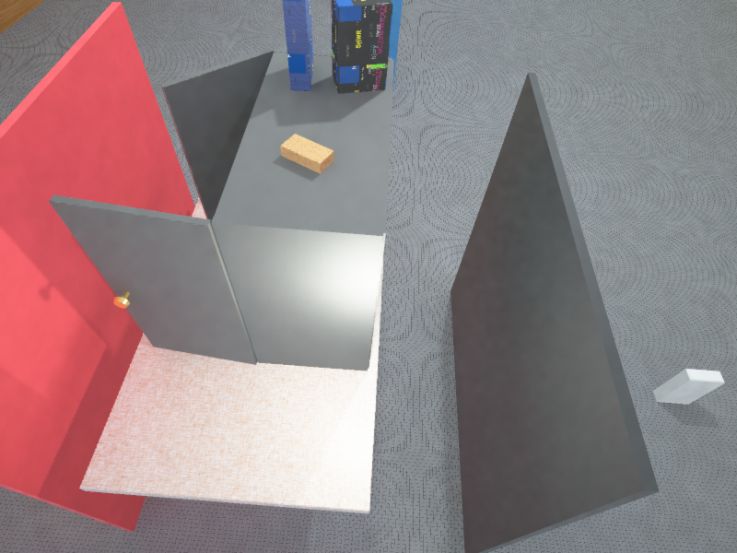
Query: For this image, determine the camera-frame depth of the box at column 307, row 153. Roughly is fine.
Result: 74 cm.
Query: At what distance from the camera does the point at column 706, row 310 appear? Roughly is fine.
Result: 198 cm.
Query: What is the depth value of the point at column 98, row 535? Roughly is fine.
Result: 136 cm.
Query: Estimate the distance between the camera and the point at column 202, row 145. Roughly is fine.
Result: 101 cm.
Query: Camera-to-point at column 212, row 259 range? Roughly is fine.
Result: 73 cm.
